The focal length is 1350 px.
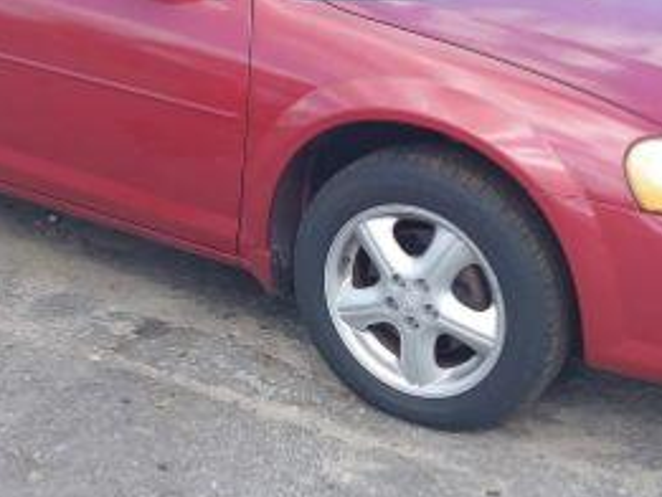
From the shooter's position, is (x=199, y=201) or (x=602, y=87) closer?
(x=602, y=87)

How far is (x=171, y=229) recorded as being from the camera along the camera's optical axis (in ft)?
12.3

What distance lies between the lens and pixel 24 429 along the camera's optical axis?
3.36 meters

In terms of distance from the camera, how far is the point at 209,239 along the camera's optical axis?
368 centimetres

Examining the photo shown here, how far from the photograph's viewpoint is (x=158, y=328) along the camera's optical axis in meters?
3.88

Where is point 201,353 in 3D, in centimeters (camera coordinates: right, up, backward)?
(-35, -29, -375)

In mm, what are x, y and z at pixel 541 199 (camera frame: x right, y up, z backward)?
(473, 112, -3048)

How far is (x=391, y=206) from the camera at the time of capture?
10.7 feet

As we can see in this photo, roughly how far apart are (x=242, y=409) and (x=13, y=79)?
118 centimetres

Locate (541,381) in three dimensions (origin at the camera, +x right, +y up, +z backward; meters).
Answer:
(0.49, -0.31, -3.21)

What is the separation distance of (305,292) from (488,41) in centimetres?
80

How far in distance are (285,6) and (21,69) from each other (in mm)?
883

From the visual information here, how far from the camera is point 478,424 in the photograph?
10.9ft

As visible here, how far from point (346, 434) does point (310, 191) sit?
2.11 feet

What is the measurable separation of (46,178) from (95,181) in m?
0.20

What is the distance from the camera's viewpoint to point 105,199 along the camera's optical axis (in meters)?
3.82

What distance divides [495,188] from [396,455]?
683 mm

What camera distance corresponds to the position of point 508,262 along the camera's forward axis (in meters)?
3.11

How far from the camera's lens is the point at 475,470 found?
3.24 m
